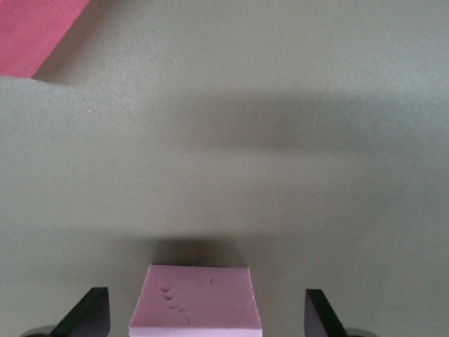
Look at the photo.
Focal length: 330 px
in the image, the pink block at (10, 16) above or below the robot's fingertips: above
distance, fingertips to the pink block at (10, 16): 15.2 cm
